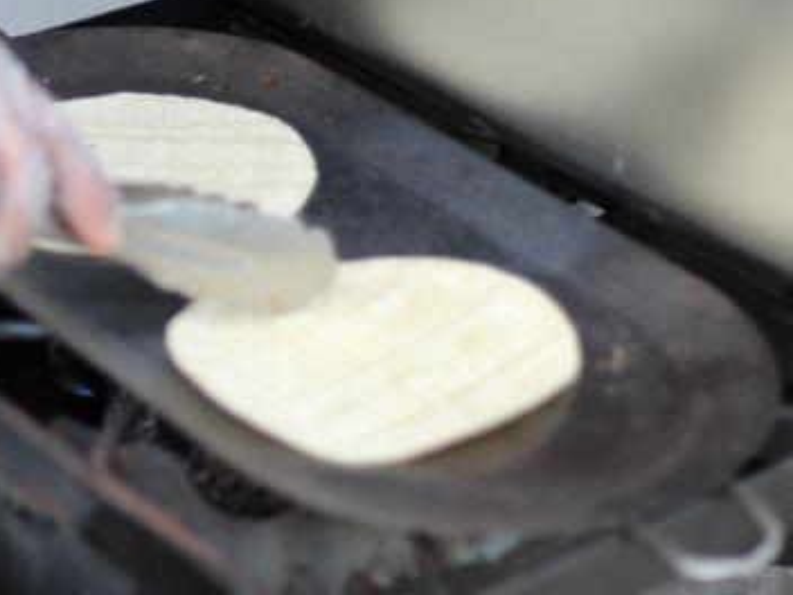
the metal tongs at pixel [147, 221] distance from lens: 1.2 meters
